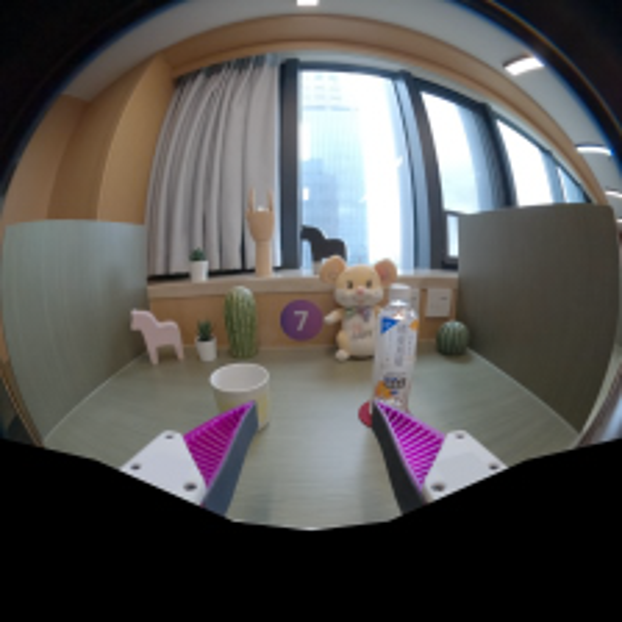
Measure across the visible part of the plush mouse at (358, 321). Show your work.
Actual size ≈ 21.9 cm
Edge pixels: (358, 267), (358, 356)
Size in pixels = 356 - 267 = 89 px
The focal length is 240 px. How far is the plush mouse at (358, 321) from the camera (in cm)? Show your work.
Depth = focal length * actual size / size in pixels = 240 * 21.9 / 89 = 59.1 cm
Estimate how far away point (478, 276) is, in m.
0.554
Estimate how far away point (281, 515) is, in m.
0.190
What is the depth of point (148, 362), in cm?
56.3
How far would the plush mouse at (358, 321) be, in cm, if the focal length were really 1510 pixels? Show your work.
Depth = focal length * actual size / size in pixels = 1510 * 21.9 / 89 = 371.6 cm
